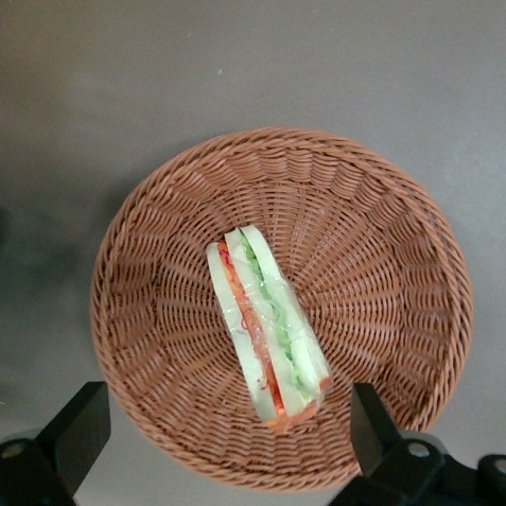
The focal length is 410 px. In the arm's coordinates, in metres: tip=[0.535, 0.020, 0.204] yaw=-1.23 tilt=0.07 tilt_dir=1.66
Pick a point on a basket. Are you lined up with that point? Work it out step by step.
Basket: pixel (365, 248)
Where the gripper would land: (257, 307)
Gap right in the picture ≈ 0.084 m
Gap up in the picture ≈ 0.032 m
Picture right, in the arm's axes = (cos(yaw), sin(yaw)) = (cos(-1.23), sin(-1.23)) = (0.334, -0.942)
Picture up, in the arm's axes = (-sin(yaw), cos(yaw)) = (0.942, 0.334)
Move = gap right · picture right + gap up · picture up = 0.084 · (0.334, -0.942) + 0.032 · (0.942, 0.334) = (0.058, -0.068) m
New position = tip + move = (0.535, 0.020) + (0.058, -0.068) = (0.593, -0.048) m
Distance to move = √(0.058² + (-0.068)²) = 0.089 m
Lined up (within 0.02 m)? 0.089 ≥ 0.02, so no
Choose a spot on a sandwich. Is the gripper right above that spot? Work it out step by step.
Sandwich: pixel (285, 368)
Where the gripper would land: (257, 307)
Gap right in the picture ≈ 0.020 m
Gap up in the picture ≈ -0.030 m
Picture right, in the arm's axes = (cos(yaw), sin(yaw)) = (cos(-1.23), sin(-1.23)) = (0.334, -0.942)
Picture up, in the arm's axes = (-sin(yaw), cos(yaw)) = (0.942, 0.334)
Move = gap right · picture right + gap up · picture up = 0.020 · (0.334, -0.942) + (-0.030) · (0.942, 0.334) = (-0.022, -0.029) m
New position = tip + move = (0.535, 0.020) + (-0.022, -0.029) = (0.513, -0.009) m
Distance to move = √((-0.022)² + (-0.029)²) = 0.036 m
Lined up (within 0.02 m)? 0.036 ≥ 0.02, so no
